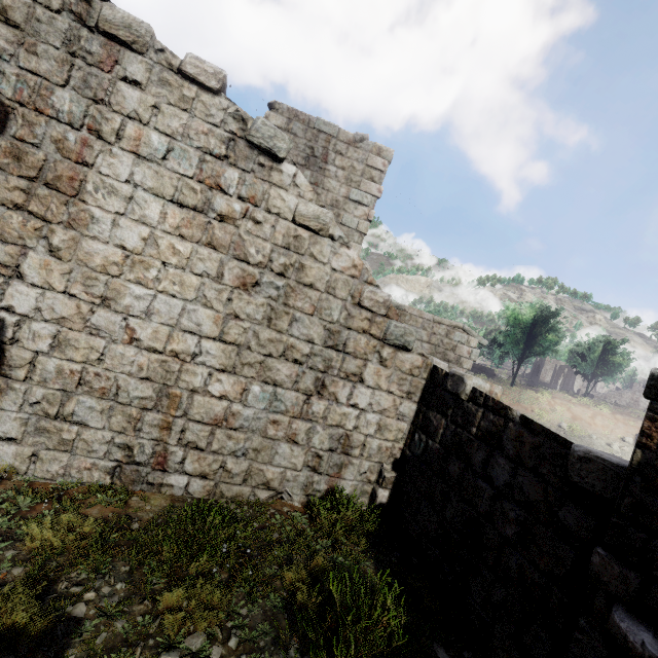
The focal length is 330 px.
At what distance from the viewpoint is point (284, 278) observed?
19.2 feet

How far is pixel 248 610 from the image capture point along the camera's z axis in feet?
12.5

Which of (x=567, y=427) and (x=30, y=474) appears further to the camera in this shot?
(x=567, y=427)

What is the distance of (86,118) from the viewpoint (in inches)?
192

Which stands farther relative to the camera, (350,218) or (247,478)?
(350,218)

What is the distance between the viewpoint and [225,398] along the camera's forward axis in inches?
226

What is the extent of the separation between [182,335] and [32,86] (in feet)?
13.3

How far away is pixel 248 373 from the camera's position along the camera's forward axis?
229 inches

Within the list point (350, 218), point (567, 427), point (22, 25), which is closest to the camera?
point (22, 25)

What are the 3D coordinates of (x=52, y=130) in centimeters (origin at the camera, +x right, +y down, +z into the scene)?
(-400, -288, 477)

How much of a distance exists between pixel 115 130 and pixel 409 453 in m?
7.55

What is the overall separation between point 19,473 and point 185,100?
6.33 metres

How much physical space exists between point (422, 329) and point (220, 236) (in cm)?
899

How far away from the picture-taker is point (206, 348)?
5.56 metres

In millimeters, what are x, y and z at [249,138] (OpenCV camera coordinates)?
(-1312, -3141, 5418)

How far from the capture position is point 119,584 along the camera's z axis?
3736 millimetres

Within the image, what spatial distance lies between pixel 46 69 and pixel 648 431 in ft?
28.0

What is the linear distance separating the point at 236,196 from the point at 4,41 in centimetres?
356

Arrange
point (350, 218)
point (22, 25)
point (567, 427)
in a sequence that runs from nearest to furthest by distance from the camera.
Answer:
point (22, 25) < point (350, 218) < point (567, 427)

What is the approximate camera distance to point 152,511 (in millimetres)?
5109

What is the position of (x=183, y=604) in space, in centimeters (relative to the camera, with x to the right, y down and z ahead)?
(-163, 308, 368)

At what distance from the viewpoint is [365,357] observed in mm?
6461
